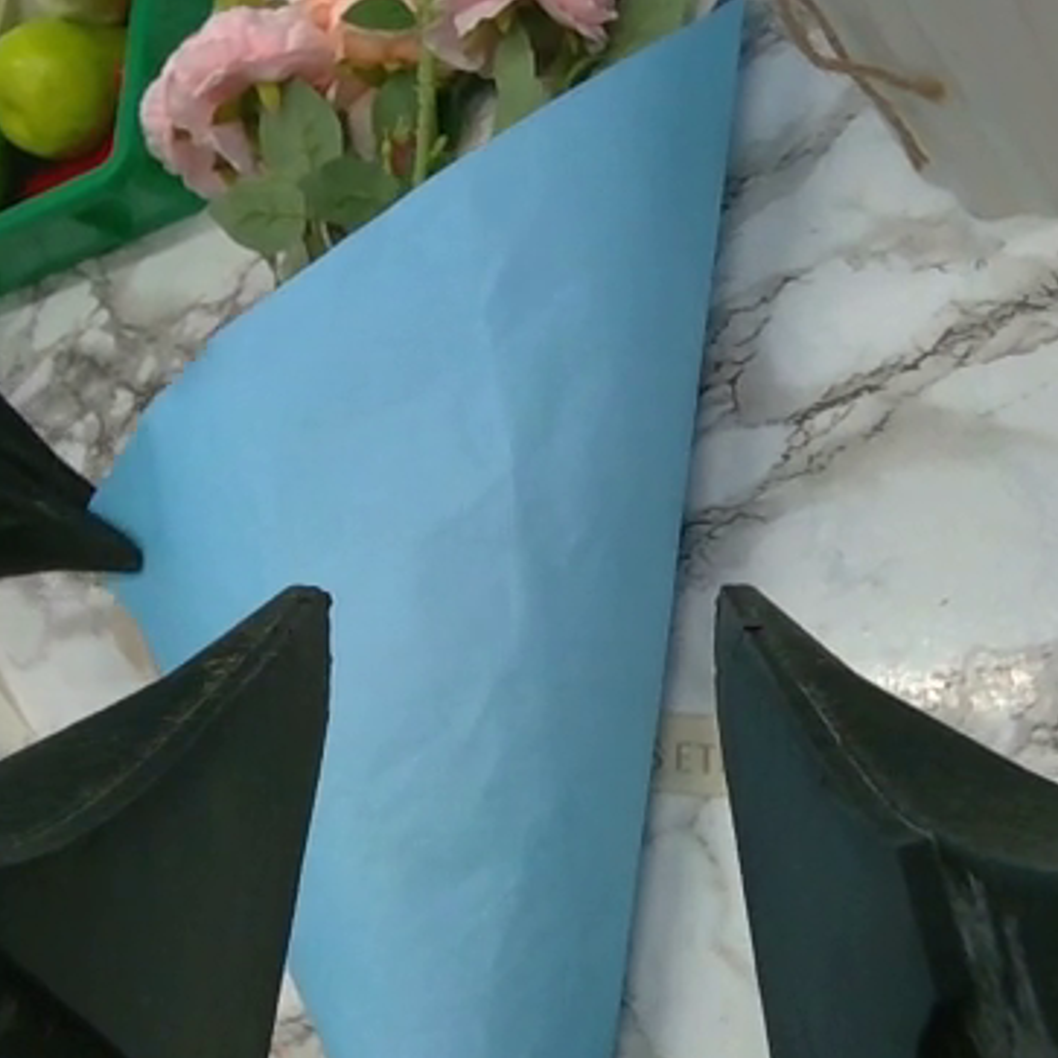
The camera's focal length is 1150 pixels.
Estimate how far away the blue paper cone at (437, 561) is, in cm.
38.6
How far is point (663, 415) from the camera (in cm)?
37.5
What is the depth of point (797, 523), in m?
0.372
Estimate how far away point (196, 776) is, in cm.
9.5
